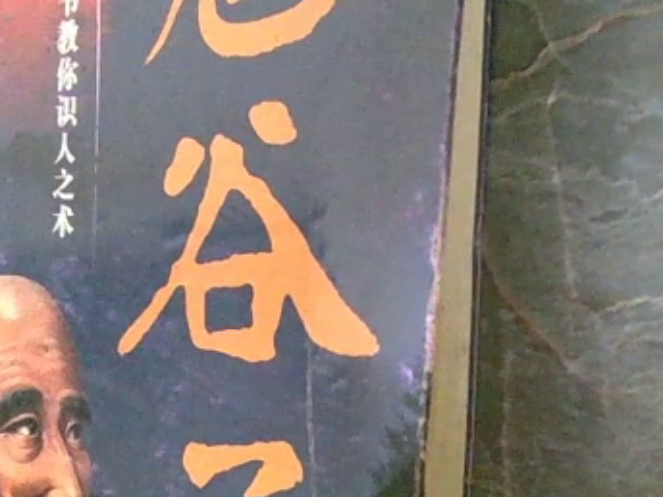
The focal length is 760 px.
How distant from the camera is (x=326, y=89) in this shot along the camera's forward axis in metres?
0.093

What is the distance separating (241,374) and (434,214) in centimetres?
3.3

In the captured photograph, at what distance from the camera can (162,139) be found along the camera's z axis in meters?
0.109

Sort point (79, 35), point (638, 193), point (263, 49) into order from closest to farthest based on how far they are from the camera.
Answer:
point (638, 193) < point (263, 49) < point (79, 35)

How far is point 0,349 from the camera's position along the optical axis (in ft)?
0.419

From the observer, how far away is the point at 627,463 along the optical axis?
7.6 centimetres

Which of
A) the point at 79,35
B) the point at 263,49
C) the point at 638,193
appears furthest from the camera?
the point at 79,35

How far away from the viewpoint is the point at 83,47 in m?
0.120

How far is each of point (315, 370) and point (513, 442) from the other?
0.025 metres

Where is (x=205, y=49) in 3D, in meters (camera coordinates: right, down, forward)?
(-0.016, -0.026, 0.105)

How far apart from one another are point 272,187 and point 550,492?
5.0cm

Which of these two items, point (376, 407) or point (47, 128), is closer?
point (376, 407)

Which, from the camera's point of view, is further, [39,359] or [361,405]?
[39,359]

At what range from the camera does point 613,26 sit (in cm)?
7.9

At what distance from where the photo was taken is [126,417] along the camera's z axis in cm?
11.0

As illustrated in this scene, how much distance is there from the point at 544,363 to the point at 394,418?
1.8 cm

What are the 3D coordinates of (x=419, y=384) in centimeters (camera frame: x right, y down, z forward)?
(1.0, 1.5, 8.3)

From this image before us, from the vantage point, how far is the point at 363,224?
8.8cm

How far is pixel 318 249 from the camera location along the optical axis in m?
0.092

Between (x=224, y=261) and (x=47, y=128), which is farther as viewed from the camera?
(x=47, y=128)

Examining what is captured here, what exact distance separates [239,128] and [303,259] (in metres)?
0.020

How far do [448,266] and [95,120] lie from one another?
0.062 metres

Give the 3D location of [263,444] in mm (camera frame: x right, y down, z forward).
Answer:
(-9, 25, 94)
